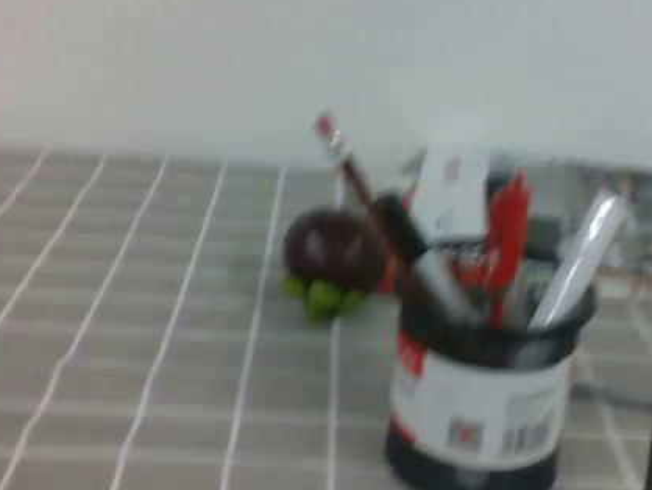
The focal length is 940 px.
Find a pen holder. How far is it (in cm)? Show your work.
Position in the image: (479, 390)
Edges: (394, 383), (567, 402)
Size in pixels = √((567 - 394)² + (402 - 383)²) = 174 px
Actual size ≈ 7.8 cm
Depth = focal length · actual size / size in pixels = 940 · 7.8 / 174 = 42.1 cm
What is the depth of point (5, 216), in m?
0.671
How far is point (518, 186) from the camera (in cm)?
41.9
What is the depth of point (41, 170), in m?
0.749
